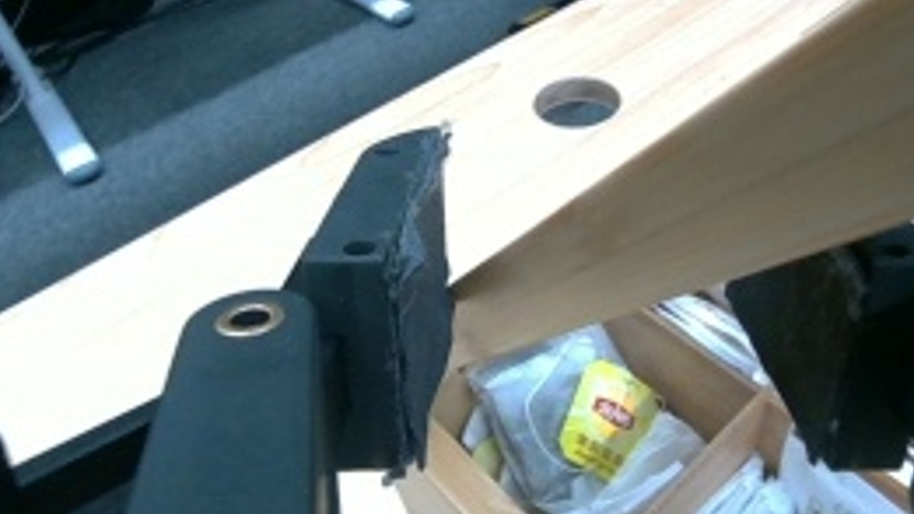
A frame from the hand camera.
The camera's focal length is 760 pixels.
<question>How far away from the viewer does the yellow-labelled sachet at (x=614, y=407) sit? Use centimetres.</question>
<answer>Looks like 22.9 cm.</answer>
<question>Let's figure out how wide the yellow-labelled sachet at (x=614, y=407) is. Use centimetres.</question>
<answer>Approximately 2.4 cm.</answer>
